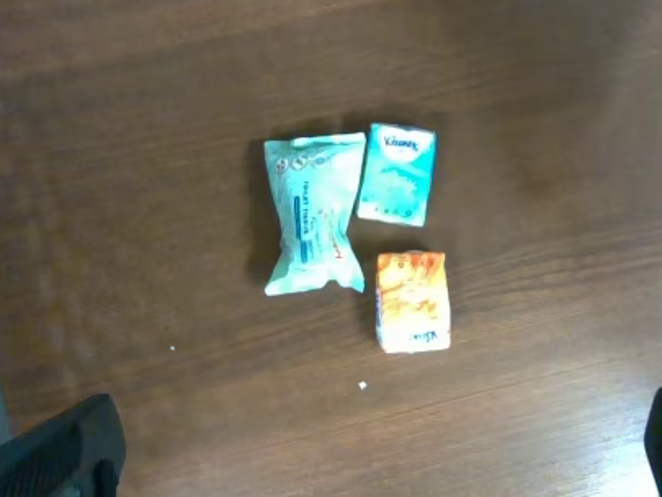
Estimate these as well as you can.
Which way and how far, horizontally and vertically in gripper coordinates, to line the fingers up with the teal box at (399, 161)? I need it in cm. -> To line the gripper up with the teal box at (399, 161) in its own frame, it should move 0.7 cm to the right and 5.9 cm down.
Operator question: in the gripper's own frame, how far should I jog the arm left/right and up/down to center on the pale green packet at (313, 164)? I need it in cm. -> Move the gripper 5.7 cm to the left and 5.6 cm down.
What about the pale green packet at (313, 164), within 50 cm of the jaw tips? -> Yes
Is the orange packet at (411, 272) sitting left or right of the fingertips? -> Easy: right.
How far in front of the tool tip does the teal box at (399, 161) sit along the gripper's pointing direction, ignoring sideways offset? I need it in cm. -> The teal box: 32.4 cm.
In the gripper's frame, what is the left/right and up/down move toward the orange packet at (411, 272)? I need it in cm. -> The in-plane displacement from the gripper axis to the orange packet at (411, 272) amounts to 1.6 cm to the right and 13.4 cm down.
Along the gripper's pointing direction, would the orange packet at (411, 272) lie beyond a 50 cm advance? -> No
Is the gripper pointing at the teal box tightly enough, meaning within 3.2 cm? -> No
